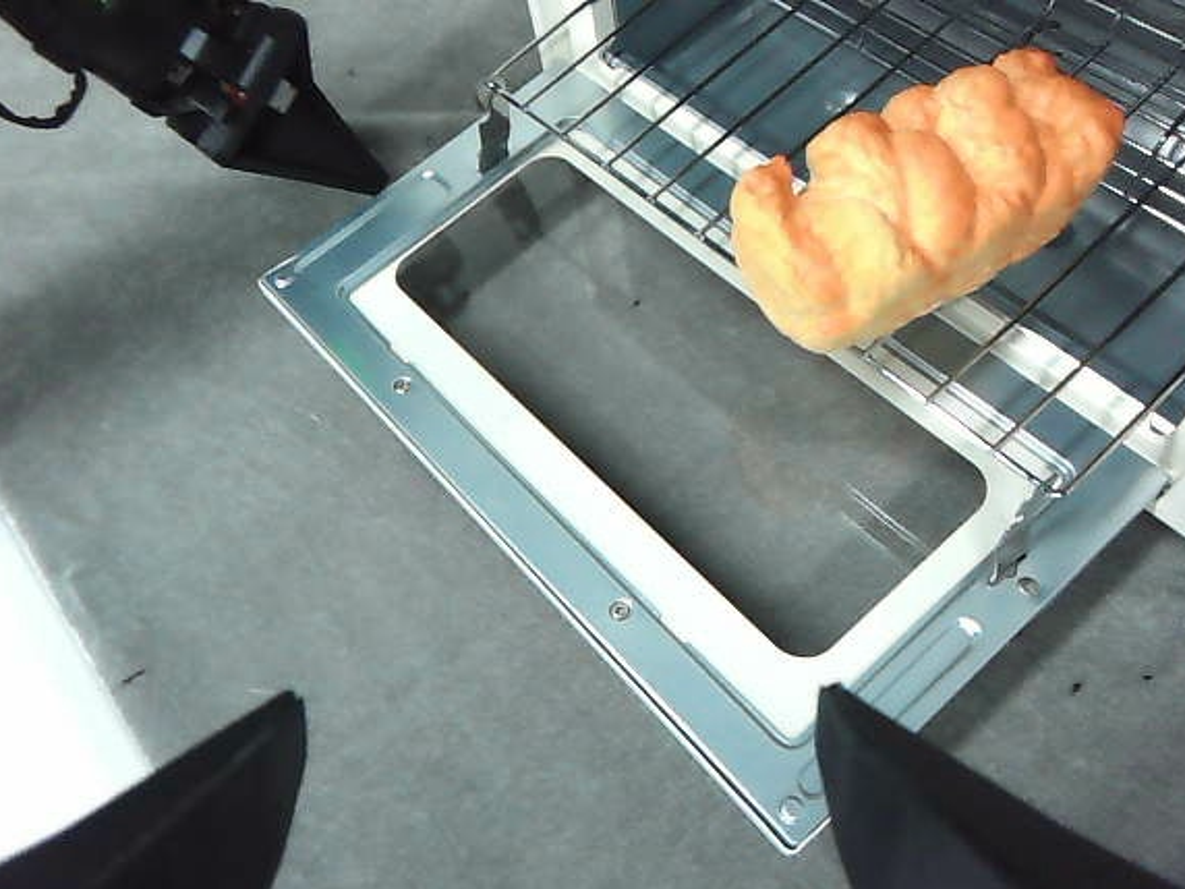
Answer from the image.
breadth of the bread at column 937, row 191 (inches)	2.2
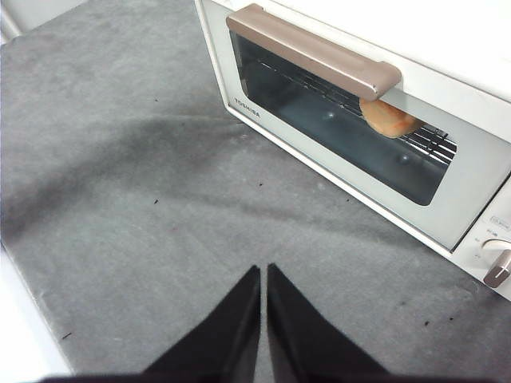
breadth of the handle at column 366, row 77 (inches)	1.0
